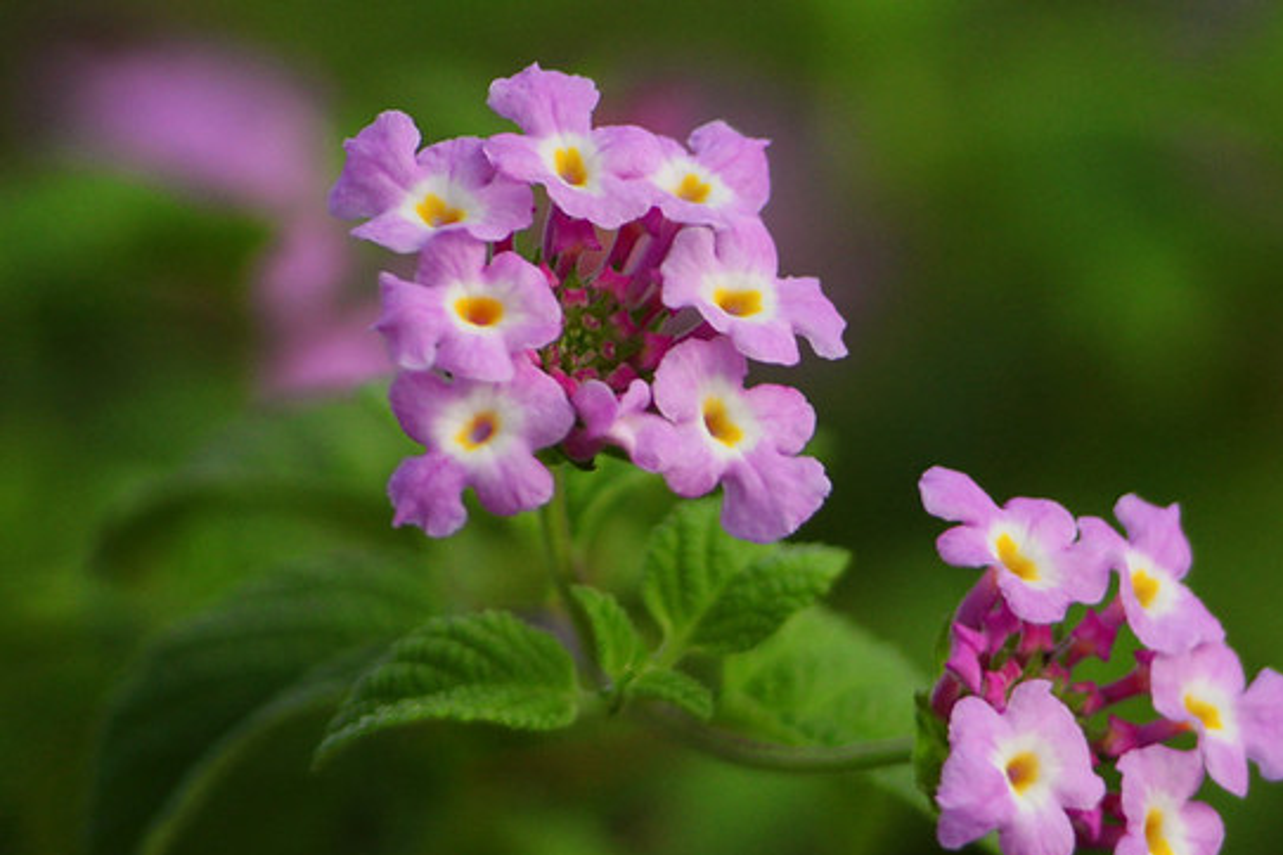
narrower than 6.4 centimeters, the pink flower cluster seen at (x=588, y=311)? (yes/no) Yes
In the real world, how wide is the five-petaled flower seen at (x=735, y=441)? Roughly is fine. 1 centimeter
